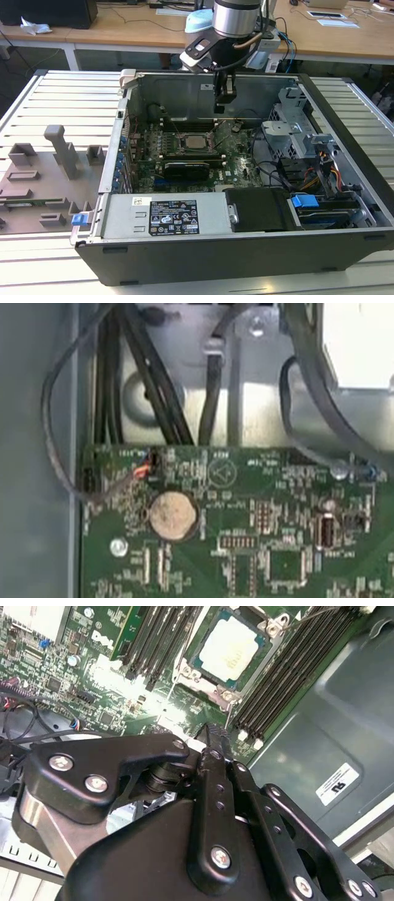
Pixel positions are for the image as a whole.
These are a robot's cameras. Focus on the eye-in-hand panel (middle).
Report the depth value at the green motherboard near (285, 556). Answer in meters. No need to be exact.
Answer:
0.25 m
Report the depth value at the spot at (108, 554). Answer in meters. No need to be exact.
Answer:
0.26 m
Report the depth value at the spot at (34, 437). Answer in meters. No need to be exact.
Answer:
0.22 m
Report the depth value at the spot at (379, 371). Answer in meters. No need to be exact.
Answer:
0.18 m
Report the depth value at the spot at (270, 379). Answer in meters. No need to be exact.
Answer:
0.28 m
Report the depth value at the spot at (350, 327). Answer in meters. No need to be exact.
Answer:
0.18 m
